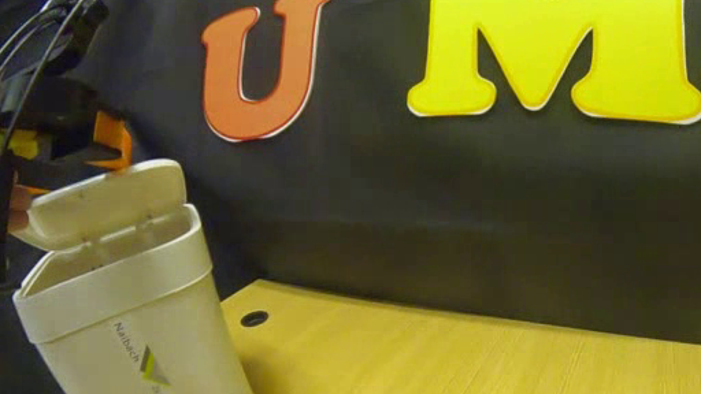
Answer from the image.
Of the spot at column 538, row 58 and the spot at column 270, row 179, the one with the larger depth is the spot at column 270, row 179.
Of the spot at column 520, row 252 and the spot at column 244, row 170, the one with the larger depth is the spot at column 244, row 170.
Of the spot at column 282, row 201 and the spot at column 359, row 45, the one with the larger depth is the spot at column 282, row 201.
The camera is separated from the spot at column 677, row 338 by 18 inches.
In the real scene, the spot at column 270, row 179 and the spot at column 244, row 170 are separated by 3 inches, point to point.
